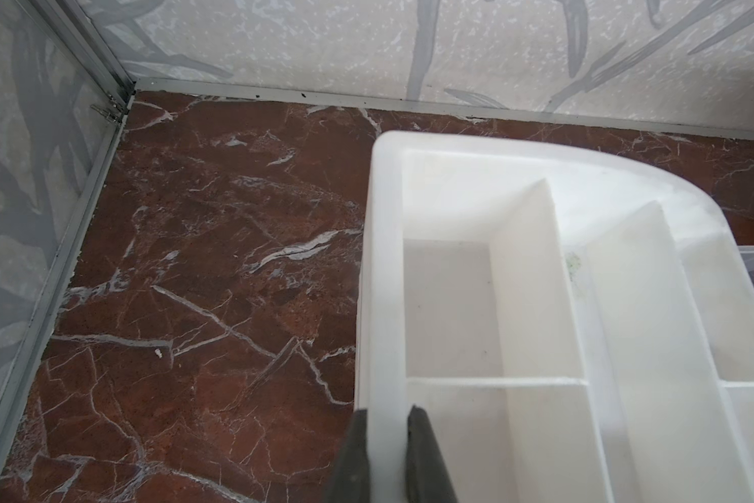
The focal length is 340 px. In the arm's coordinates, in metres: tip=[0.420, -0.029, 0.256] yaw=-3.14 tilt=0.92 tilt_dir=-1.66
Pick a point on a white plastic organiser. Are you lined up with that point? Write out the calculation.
White plastic organiser: at (562, 316)
Spot straight below the gripper: (390, 426)
Offset right in the picture: about 0.071 m
Offset up in the picture: about 0.035 m
Picture right, in the arm's axes = (cos(yaw), sin(yaw)) = (cos(-3.14), sin(-3.14)) = (-1.000, -0.002)
Picture up, in the arm's axes = (-sin(yaw), cos(yaw)) = (0.002, -1.000)
Move = offset right * picture right + offset up * picture up = 0.071 * (-1.000, -0.002) + 0.035 * (0.002, -1.000) = (-0.071, -0.035) m
Goal = tip + move = (0.420, -0.029) + (-0.071, -0.035) = (0.349, -0.064) m
Distance to move = sqrt((-0.071)^2 + (-0.035)^2) = 0.079 m
Lined up (within 0.02 m)? 0.079 >= 0.02, so no
